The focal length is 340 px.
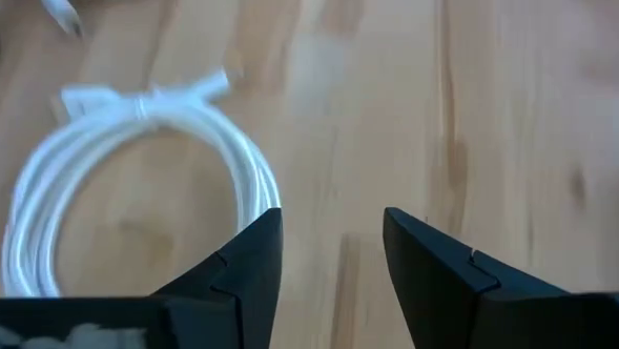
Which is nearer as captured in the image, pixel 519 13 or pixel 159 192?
pixel 159 192

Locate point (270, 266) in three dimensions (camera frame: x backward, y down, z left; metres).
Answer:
(-0.083, 0.022, 0.009)

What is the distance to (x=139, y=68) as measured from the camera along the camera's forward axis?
21.8 centimetres

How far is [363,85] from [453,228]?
98 mm

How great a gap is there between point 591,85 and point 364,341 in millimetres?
202

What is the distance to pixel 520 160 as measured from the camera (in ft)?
0.632

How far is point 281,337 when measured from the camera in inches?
6.58

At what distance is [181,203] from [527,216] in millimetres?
188

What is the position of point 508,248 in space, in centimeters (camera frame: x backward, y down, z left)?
(-17.8, 3.9, -10.3)

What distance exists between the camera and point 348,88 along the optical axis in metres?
0.210

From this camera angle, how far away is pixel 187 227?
185 mm

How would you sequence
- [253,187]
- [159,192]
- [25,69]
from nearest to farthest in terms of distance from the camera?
[253,187], [159,192], [25,69]

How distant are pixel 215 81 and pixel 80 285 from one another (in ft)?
0.431

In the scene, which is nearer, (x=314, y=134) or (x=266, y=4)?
(x=314, y=134)

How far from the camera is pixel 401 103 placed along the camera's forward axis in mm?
206

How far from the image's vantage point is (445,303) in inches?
2.99

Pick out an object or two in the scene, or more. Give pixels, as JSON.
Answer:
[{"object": "coiled white USB cable", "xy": [131, 181]}]

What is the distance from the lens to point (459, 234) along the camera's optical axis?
18.0cm
